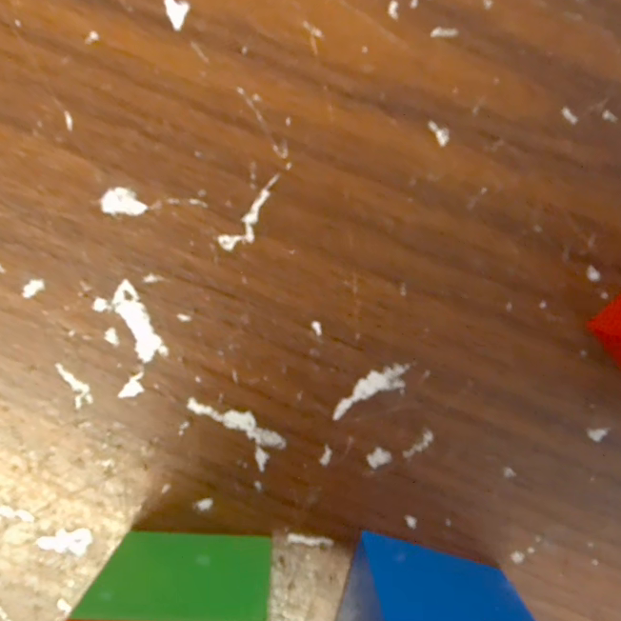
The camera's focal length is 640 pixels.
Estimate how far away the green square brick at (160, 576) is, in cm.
11.3
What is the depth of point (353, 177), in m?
0.13
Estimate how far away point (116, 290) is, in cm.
13.2
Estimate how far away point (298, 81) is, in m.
0.13
